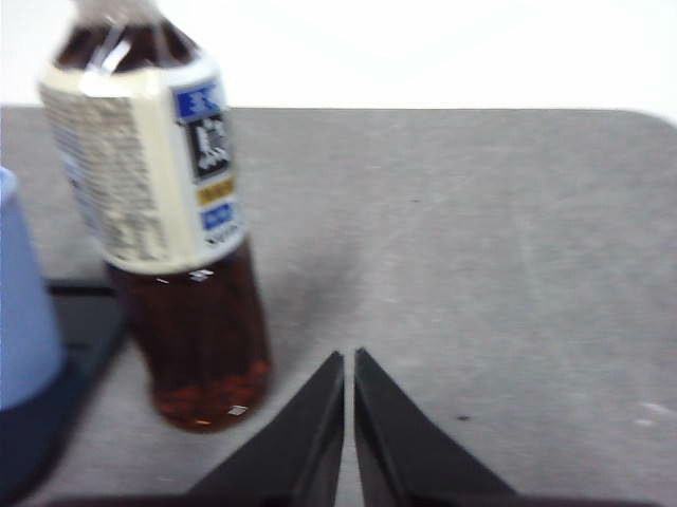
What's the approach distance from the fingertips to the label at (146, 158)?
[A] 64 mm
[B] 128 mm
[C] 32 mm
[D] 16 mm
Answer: A
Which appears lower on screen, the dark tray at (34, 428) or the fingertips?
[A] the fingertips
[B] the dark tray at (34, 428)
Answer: B
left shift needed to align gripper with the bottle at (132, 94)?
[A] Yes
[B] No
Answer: A
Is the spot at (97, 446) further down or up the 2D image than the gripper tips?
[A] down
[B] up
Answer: A
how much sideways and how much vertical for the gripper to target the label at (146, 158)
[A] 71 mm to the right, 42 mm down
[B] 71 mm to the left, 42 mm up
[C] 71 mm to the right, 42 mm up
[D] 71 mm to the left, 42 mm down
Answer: B
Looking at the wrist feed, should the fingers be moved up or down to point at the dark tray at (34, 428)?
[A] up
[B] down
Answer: B
